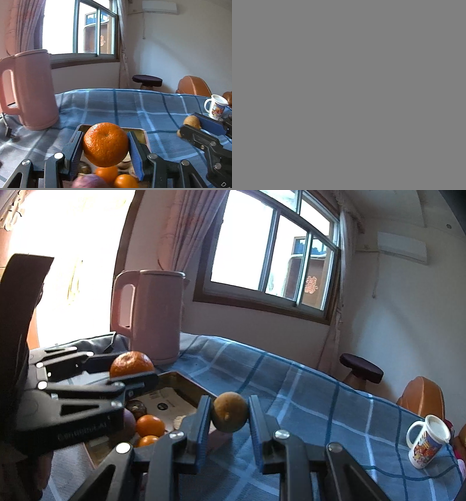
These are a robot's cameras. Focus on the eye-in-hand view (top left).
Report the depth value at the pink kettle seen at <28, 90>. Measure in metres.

The depth is 0.237 metres.

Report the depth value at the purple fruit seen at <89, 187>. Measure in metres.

The depth is 0.103 metres.

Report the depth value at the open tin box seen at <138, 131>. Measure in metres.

The depth is 0.242 metres.

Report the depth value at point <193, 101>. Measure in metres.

The depth is 0.456 metres.

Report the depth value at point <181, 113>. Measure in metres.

The depth is 0.415 metres.

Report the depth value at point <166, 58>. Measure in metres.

The depth is 2.311 metres.

